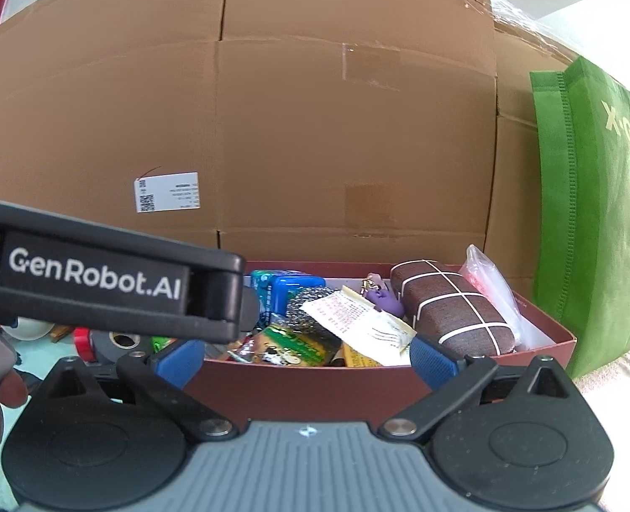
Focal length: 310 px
Is the surface at (484, 417) nearer the camera than the surface at (467, 284) is? (Y/N) Answer: Y
Is the surface at (410, 250) nearer the camera than the surface at (217, 128) is? (Y/N) Answer: N
What depth does the camera see the surface at (126, 82) at? [m] Answer: 0.252 meters
depth from camera for the surface at (421, 30)
[m] Answer: 0.257 meters
What's the depth to the surface at (196, 172)? [m] Answer: 0.290 meters
